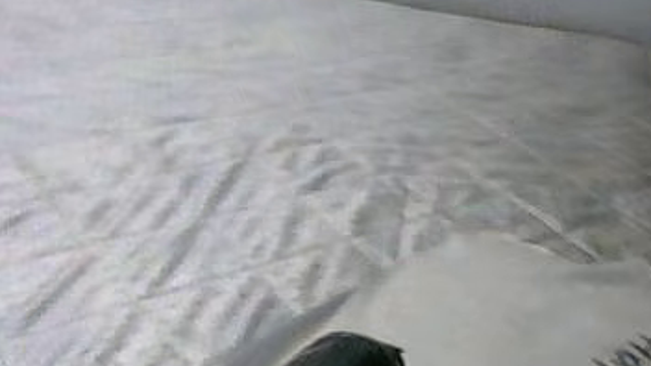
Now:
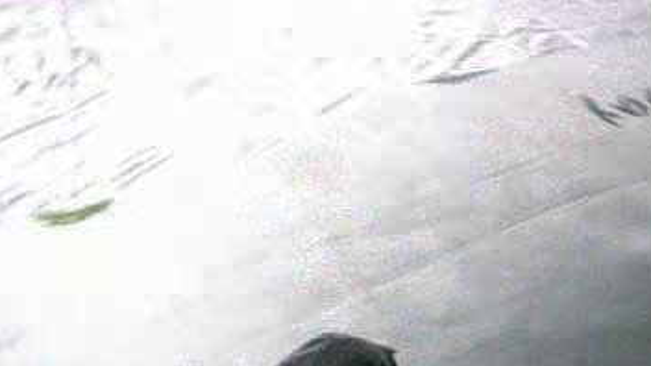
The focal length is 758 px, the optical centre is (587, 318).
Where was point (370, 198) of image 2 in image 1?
out of view
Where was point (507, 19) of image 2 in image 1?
[264, 128]
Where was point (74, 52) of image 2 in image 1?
out of view
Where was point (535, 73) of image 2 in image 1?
out of view
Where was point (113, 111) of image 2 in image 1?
out of view
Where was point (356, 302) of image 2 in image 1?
out of view
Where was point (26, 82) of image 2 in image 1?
out of view
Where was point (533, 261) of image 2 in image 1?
out of view
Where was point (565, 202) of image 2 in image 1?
out of view
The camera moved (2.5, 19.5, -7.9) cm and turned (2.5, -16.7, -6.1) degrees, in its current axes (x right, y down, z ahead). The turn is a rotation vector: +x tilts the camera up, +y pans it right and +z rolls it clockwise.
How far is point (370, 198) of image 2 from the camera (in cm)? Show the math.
Match in image 1: out of view, so can't triangulate
Depth ≈ 32.8 cm
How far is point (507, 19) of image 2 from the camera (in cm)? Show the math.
Match in image 1: (264, 128)
Lens distortion: small
Without the rotation = (264, 128) rotated by (-2.5, 16.7, 6.1) degrees = (522, 156)
Parallax in y = 156 - 19 = 137 px
Pixels from centre = 156 - 318 = -162 px
Depth = (focal length · move down - pixels from centre · move ahead) / parallax = (758 · 19.5 - (-162) · (-7.9)) / 137 = (14781 - 1279.8) / 137 = 13501.2 / 137 = 98.5 cm
